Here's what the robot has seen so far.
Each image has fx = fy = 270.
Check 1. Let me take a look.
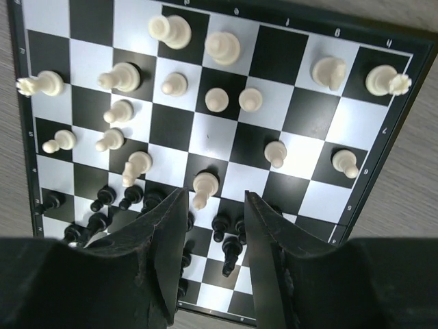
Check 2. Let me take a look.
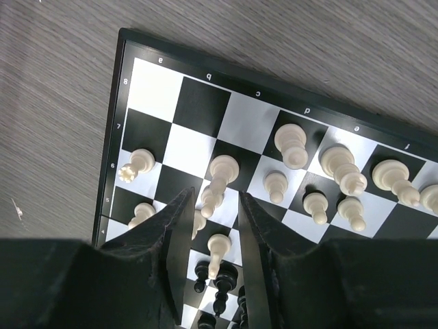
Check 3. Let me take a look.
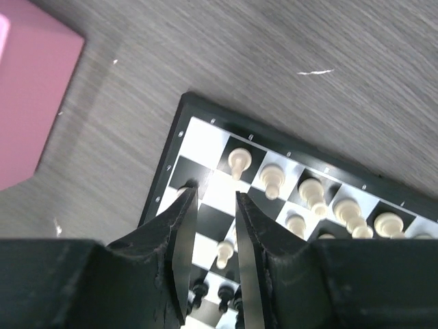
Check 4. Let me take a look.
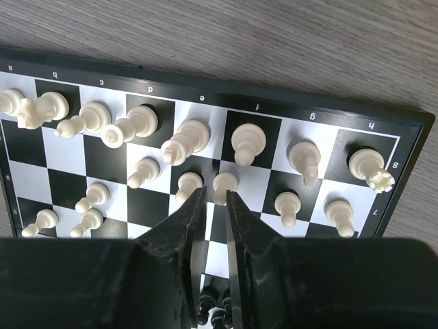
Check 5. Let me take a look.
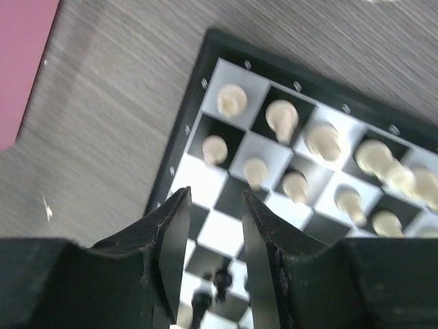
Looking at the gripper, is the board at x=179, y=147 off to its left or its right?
To reach the board at x=179, y=147, the hand has to go left.
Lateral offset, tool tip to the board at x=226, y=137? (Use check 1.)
Measured left/right from the fingertips, the board at x=226, y=137 sits 0.007 metres to the right.
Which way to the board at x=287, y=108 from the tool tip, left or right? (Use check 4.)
For alignment with the board at x=287, y=108, the direction of travel is right.
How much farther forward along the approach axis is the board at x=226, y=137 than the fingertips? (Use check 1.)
The approach-axis offset between the TCP and the board at x=226, y=137 is 0.058 metres.
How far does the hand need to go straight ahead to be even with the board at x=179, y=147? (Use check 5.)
Depth-wise, along the approach, the board at x=179, y=147 lies in front of the fingers by 0.041 metres.
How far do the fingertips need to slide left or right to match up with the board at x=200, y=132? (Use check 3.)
For the fingers to line up with the board at x=200, y=132, the hand should shift 0.013 metres to the left.
